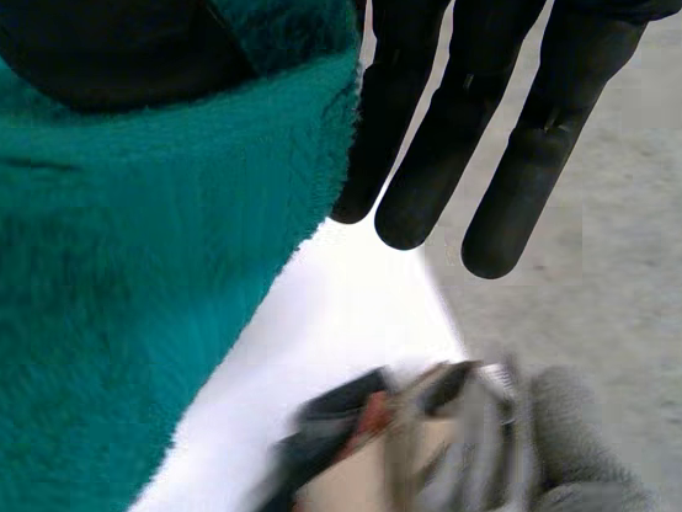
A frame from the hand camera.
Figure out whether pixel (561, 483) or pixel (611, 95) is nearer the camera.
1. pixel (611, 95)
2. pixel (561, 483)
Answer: 2. pixel (561, 483)
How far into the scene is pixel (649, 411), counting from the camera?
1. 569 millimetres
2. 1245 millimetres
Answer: 1. 569 millimetres
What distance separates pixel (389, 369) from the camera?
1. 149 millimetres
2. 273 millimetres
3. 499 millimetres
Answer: 3. 499 millimetres
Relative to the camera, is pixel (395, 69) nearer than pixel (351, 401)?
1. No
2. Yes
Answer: 2. Yes
